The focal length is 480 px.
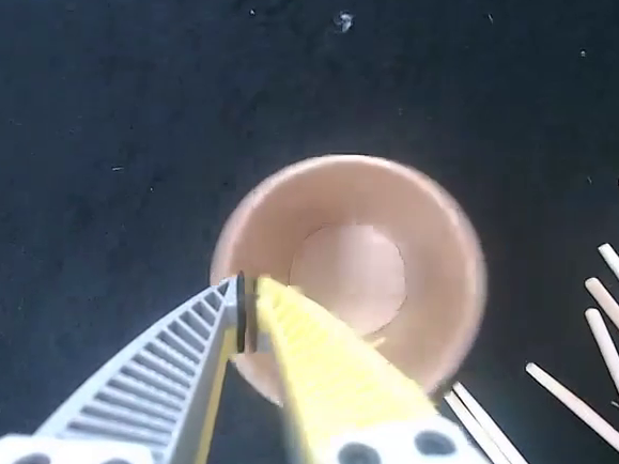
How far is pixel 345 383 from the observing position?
0.307 ft

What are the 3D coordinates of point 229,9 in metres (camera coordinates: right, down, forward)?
(-0.038, -0.107, 0.230)

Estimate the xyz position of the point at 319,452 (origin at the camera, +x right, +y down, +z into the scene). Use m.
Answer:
(0.001, 0.034, 0.077)

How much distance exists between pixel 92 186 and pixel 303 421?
18.9 cm

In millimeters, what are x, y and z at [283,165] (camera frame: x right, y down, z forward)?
(-12, -31, 225)

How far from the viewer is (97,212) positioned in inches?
9.17

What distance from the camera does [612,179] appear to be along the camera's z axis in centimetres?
21.5

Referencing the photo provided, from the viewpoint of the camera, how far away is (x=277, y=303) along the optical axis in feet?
0.413

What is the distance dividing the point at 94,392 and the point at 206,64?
180 mm

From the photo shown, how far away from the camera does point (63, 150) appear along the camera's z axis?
23.5cm

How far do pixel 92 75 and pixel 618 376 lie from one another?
0.900ft

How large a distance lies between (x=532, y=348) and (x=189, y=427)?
0.565ft

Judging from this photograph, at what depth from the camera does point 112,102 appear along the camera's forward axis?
0.765 ft

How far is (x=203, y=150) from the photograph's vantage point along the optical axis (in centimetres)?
22.9

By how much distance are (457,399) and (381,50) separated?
0.158 m

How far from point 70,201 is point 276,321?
0.537ft

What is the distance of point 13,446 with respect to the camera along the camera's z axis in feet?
0.229

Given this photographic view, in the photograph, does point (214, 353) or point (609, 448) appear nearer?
point (214, 353)

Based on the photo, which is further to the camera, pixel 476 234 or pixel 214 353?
pixel 476 234

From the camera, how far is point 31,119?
238mm

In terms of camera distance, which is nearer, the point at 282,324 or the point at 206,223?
the point at 282,324
